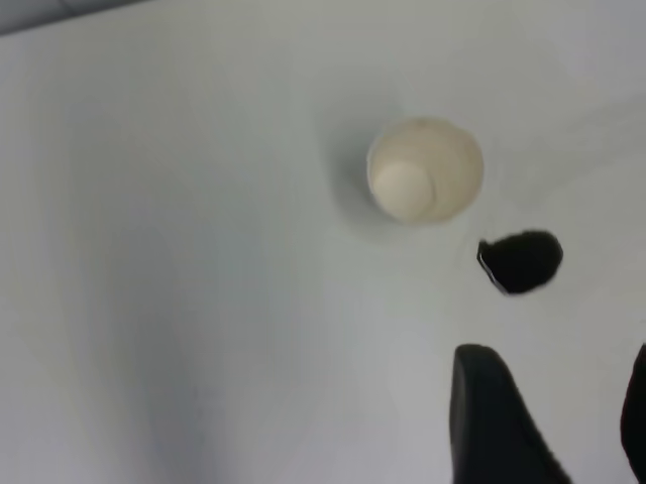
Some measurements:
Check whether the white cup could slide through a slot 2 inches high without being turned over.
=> Yes.
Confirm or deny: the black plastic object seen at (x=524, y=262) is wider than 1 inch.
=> Yes.
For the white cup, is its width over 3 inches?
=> Yes.
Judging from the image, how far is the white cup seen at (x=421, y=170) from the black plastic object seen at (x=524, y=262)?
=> ~5.0 inches.
